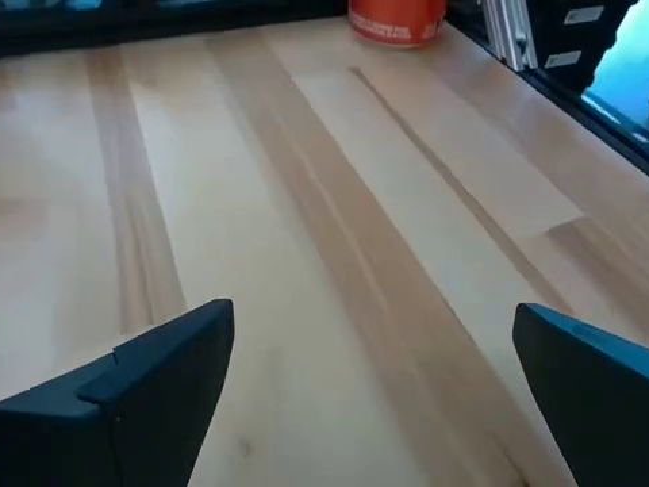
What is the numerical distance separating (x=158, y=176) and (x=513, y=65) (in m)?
0.227

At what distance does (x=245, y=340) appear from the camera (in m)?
0.148

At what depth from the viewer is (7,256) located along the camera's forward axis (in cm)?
16.6

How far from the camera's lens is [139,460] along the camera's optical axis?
0.221ft

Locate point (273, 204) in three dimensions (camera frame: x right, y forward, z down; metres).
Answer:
(-0.022, 0.190, -0.017)

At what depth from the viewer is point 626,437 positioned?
0.228 feet

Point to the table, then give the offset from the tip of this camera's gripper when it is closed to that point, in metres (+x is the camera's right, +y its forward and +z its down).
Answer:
(360, 392), offset (-0.002, 0.028, 0.027)

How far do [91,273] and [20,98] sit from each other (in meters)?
0.135

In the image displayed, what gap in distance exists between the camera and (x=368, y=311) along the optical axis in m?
0.157

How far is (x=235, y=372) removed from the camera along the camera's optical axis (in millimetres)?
140

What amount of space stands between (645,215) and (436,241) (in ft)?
0.342

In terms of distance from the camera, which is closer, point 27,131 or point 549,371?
point 549,371

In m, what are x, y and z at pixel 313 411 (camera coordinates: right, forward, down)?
(-0.003, 0.133, 0.051)

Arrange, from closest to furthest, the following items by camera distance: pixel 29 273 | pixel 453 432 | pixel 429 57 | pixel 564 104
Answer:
pixel 453 432 → pixel 29 273 → pixel 564 104 → pixel 429 57

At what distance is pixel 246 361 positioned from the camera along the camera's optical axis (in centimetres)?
14.3

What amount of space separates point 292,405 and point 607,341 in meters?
0.089

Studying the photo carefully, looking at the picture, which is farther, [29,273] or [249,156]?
[249,156]

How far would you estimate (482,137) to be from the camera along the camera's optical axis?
230 millimetres
